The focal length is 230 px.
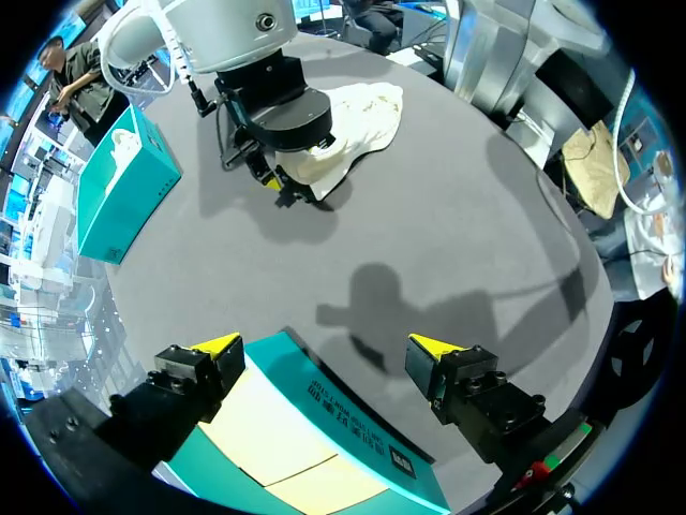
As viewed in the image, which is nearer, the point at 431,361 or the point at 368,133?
the point at 431,361

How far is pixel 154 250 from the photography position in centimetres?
37.8

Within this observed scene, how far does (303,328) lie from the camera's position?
32.3cm

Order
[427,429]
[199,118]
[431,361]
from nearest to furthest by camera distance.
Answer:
[431,361]
[427,429]
[199,118]

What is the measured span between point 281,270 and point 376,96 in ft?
1.056

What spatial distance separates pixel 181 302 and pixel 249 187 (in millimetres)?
251

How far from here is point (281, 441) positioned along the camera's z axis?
27.9cm

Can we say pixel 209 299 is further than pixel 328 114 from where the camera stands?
Yes

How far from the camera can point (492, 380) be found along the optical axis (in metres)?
0.058

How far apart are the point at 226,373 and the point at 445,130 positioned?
49.6 centimetres

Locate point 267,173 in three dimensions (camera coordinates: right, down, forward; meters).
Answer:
(-0.090, -0.109, 0.273)

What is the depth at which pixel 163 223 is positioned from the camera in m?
0.389

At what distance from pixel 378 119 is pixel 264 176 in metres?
0.209

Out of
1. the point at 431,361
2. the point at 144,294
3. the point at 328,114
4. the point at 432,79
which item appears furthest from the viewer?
the point at 432,79

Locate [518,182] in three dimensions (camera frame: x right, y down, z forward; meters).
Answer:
(0.369, -0.150, 0.331)

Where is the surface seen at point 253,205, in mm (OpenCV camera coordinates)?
(-144, -90, 370)

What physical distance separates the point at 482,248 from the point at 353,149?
0.864 feet

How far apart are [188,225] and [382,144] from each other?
1.306ft

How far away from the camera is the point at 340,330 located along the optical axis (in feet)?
1.043

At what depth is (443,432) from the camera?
26.4cm

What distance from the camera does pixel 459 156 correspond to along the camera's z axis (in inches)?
13.88

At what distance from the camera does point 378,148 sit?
0.360m

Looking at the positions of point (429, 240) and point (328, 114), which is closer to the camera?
point (328, 114)
